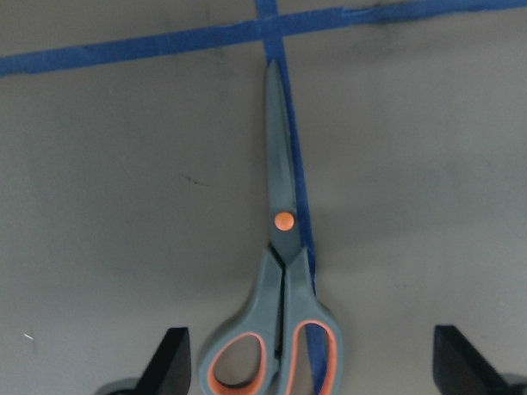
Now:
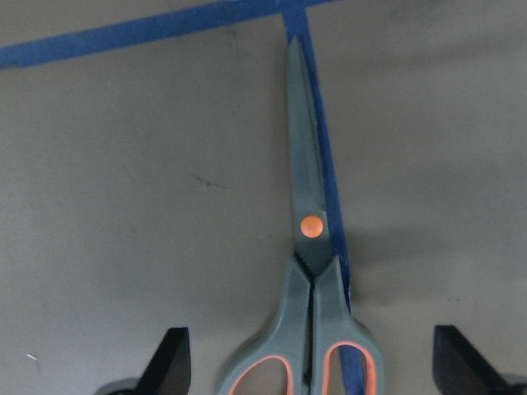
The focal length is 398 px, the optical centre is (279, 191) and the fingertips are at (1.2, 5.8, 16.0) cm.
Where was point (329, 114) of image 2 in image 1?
[300, 126]
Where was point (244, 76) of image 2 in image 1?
[229, 91]
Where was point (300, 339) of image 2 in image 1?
[272, 319]
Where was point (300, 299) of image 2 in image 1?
[273, 284]
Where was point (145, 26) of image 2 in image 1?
[145, 44]
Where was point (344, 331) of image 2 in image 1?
[310, 311]
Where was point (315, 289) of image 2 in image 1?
[287, 275]
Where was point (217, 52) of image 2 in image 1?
[206, 69]
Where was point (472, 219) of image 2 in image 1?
[416, 214]
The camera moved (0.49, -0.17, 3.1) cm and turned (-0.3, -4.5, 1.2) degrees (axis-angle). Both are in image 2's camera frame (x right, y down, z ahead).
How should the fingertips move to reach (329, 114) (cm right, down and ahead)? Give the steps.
Match in image 1: (300, 126)
Lens distortion: small
With the camera's turn undone = (300, 126) rotated by (0.3, 4.5, -1.2) degrees = (330, 123)
Parallax in y = 123 - 114 = 9 px, too small to triangulate
Estimated depth ≈ 17.6 cm
Right of the camera = (x - centre x) × depth / focal length = (329 - 279) × 17.6 / 398 = 2.2 cm
Down from the camera = (y - centre y) × depth / focal length = (114 - 191) × 17.6 / 398 = -3.4 cm
From the fingertips = (right, down, depth) - fingertips = (2.2, -3.4, 17.6) - (1.2, 5.8, 16.0) = (1.0, -9.2, 1.6) cm
Is that point where the fingertips would close? no
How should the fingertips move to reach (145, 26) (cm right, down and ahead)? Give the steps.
Match in image 1: (145, 44)
Lens distortion: small
With the camera's turn undone = (145, 44) rotated by (0.3, 4.5, -1.2) degrees = (176, 48)
Parallax in x = 176 - 145 = 31 px
Pixels from centre = 176 - 279 = -103 px
Depth = (focal length × move right - pixels from centre × move ahead) / parallax = (398 × 0.49 - (-103) × 3.1) / 31 = (195.02 - (-319.3)) / 31 = 514.32 / 31 = 16.6 cm
Right of the camera = (x - centre x) × depth / focal length = (145 - 279) × 16.6 / 398 = -5.6 cm
Down from the camera = (y - centre y) × depth / focal length = (26 - 191) × 16.6 / 398 = -6.9 cm
From the fingertips = (right, down, depth) - fingertips = (-5.6, -6.9, 16.6) - (1.2, 5.8, 16.0) = (-6.8, -12.7, 0.6) cm
Is that point where the fingertips would close? no
